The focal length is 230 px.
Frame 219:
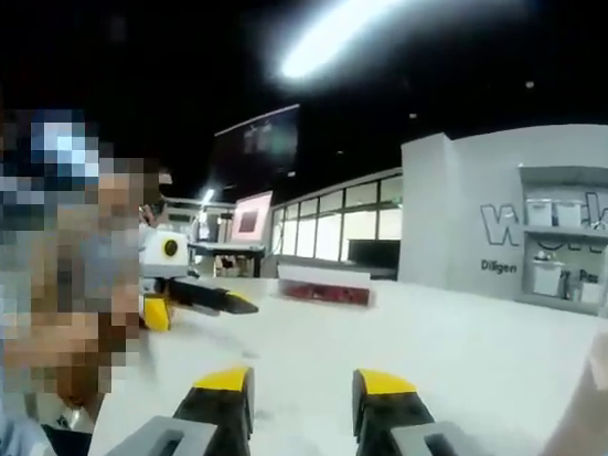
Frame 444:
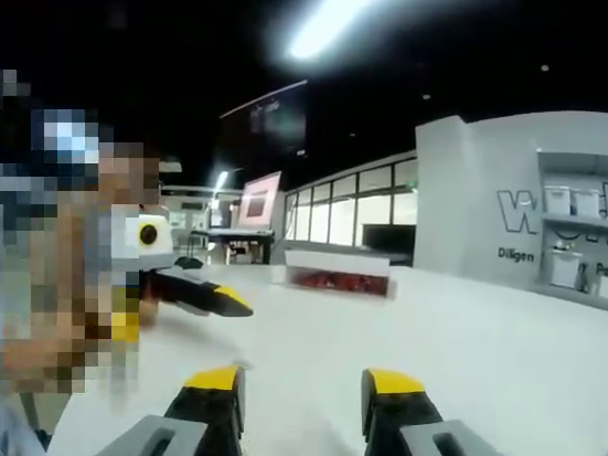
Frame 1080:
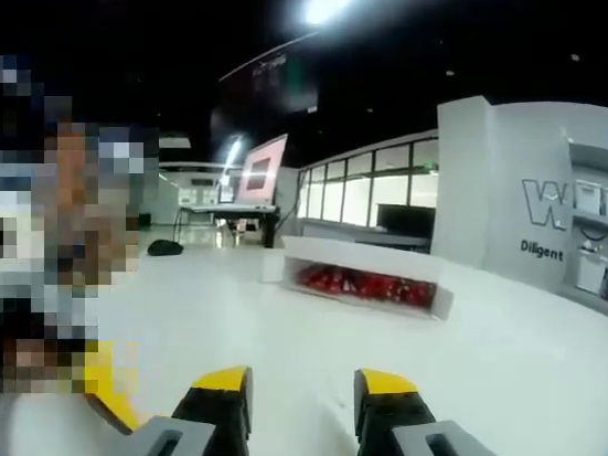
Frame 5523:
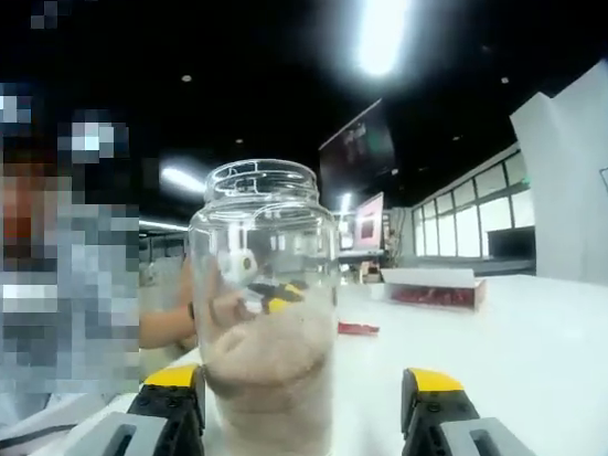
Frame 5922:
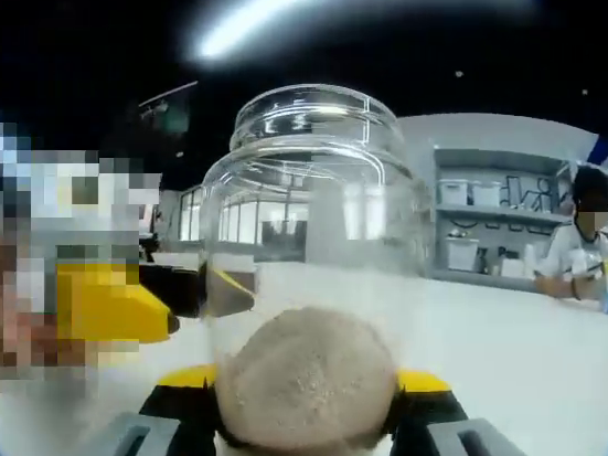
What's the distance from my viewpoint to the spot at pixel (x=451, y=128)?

Close to 2.20 m.

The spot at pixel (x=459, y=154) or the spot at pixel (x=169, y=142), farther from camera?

The spot at pixel (x=459, y=154) is farther.

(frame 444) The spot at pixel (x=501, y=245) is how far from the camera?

I'd say 1.77 m.

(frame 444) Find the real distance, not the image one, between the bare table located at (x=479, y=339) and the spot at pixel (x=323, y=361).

Best guess: 0.23 m.

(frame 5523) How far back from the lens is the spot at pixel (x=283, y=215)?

0.09 m from the camera.

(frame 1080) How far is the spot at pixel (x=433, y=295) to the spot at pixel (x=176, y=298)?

~0.36 m

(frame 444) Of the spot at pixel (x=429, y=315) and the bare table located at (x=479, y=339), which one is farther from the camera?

The spot at pixel (x=429, y=315) is deeper.

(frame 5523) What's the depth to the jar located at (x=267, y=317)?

Depth: 0.09 m.

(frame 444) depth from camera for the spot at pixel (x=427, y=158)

About 2.52 m from the camera.

